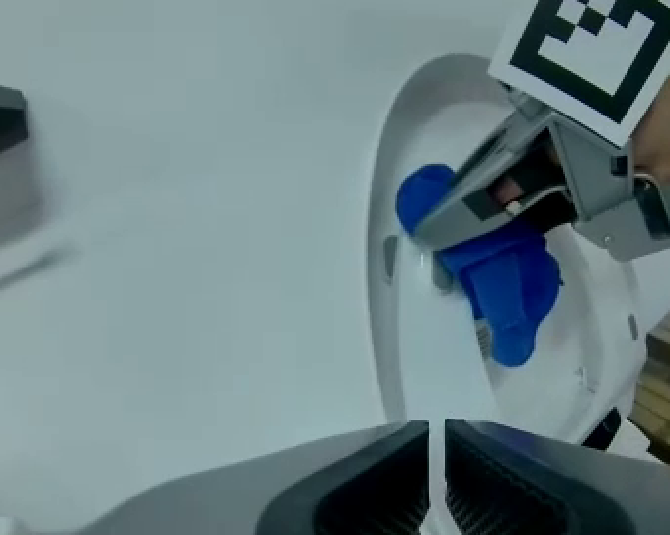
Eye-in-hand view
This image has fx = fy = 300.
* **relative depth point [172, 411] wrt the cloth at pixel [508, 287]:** 5.3 in
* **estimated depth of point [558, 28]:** 2.8 in
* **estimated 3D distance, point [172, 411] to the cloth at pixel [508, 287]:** 14.5 in
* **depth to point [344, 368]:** 12.3 in
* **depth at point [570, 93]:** 3.2 in
